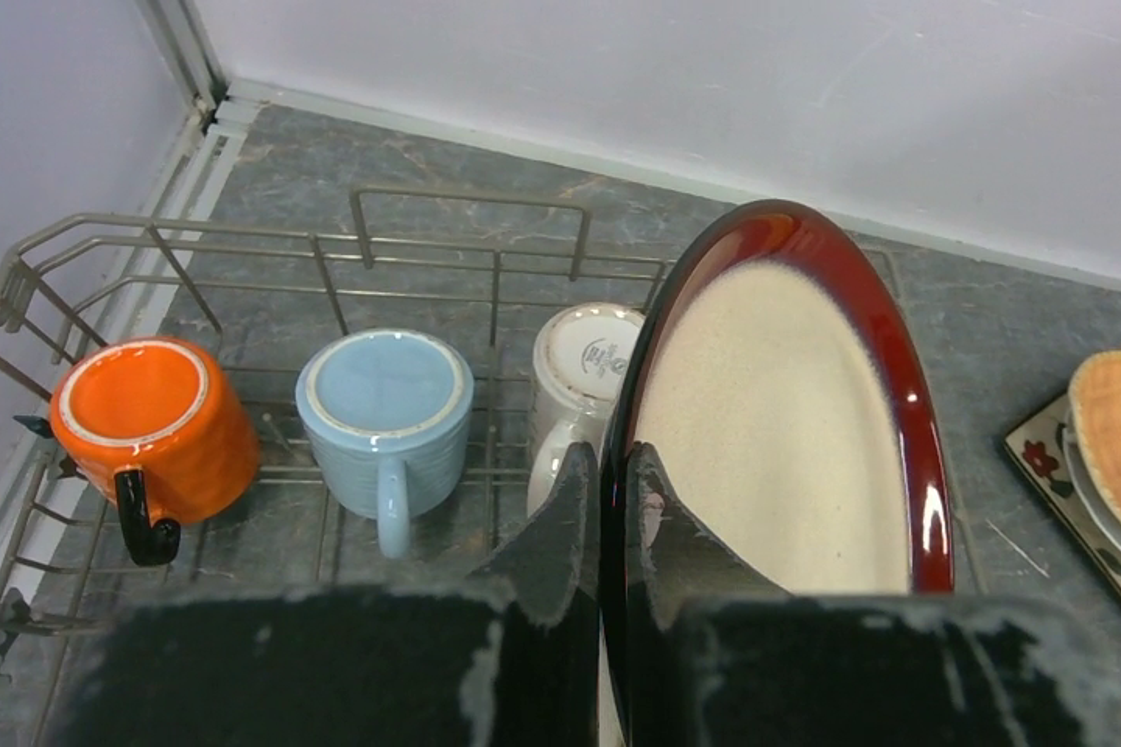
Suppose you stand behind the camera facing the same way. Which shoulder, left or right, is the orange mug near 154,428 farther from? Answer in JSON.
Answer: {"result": "right"}
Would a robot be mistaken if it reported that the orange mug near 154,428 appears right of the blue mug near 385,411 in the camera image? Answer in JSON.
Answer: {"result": "yes"}
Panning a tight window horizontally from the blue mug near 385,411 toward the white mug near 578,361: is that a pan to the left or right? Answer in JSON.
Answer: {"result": "right"}
